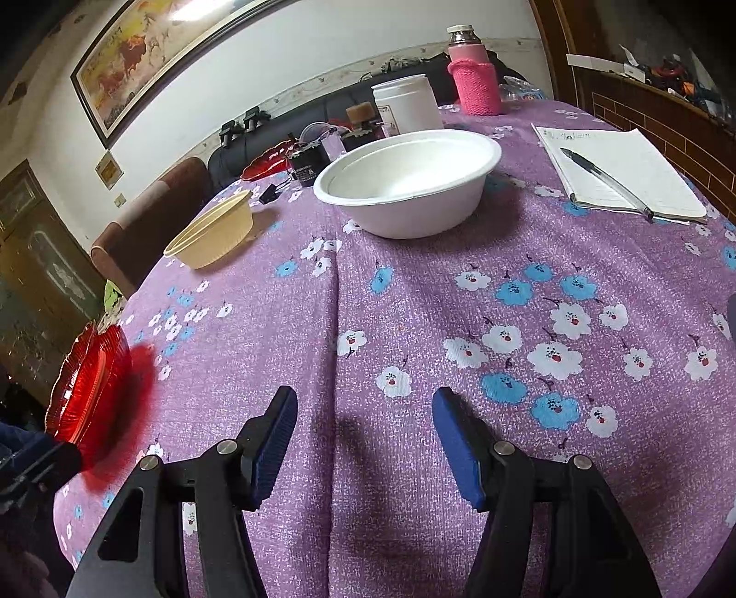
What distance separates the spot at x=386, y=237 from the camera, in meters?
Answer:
0.206 meters
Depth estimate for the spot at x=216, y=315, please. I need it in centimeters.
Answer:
24.3 centimeters
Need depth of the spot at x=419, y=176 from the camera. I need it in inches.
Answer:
9.7 inches
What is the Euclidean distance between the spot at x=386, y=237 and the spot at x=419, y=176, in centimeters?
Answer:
9.5 centimeters
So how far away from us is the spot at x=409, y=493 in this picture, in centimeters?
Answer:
10.1 centimeters
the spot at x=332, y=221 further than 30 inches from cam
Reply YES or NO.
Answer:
NO
